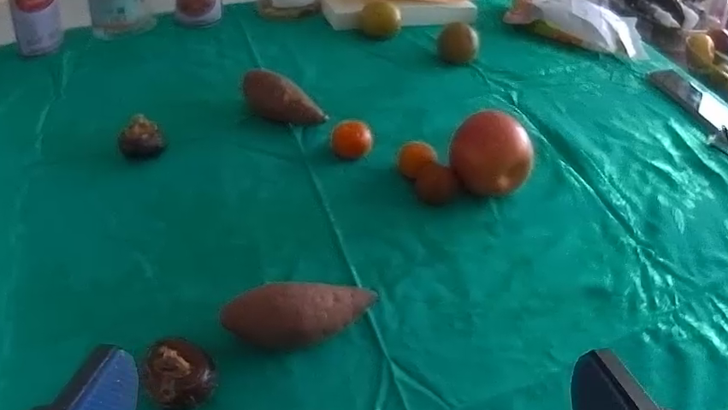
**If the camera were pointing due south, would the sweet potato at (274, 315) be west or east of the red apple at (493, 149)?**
east

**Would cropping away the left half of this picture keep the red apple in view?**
yes

